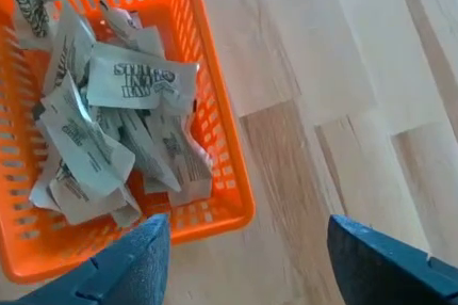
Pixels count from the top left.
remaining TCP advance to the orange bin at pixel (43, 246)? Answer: 50 millimetres from the fingertips.
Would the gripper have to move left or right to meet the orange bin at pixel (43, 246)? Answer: I'd say left.
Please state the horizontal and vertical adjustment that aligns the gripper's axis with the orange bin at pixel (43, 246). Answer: It's 98 millimetres to the left and 40 millimetres down.
